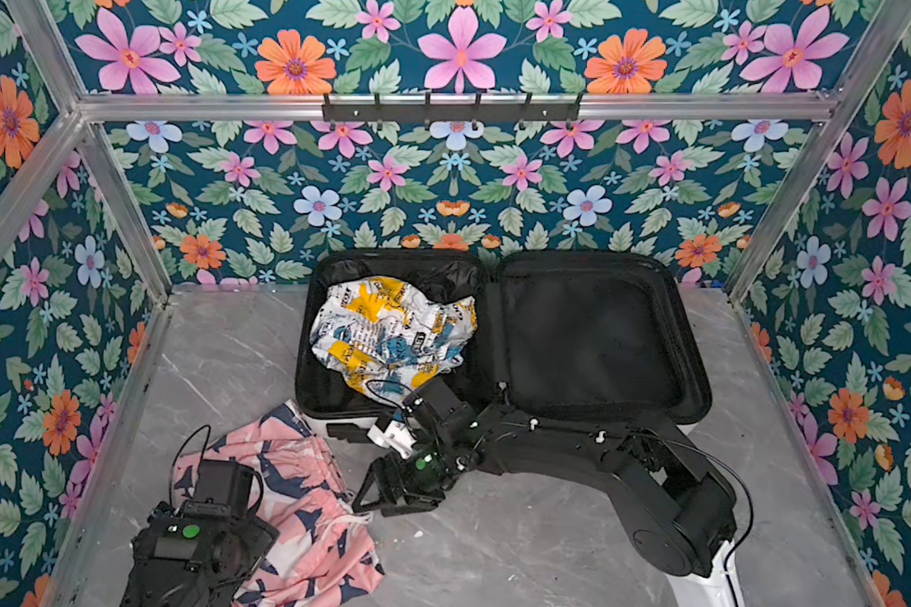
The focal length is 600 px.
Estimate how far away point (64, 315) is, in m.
0.960
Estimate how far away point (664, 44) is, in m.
0.886
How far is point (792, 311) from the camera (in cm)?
109.2
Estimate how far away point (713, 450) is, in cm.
100.0
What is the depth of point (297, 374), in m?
0.962
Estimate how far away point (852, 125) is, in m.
0.941
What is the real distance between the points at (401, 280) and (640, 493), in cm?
67.6
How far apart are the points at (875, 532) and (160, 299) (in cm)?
132.2
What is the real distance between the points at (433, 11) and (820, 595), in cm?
98.7
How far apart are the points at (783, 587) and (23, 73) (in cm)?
130.1
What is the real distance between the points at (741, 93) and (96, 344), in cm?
114.2
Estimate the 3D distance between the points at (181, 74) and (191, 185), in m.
0.206
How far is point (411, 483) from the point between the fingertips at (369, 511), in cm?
10.4
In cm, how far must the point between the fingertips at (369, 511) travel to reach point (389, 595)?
12.0
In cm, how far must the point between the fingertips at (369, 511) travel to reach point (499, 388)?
27.2
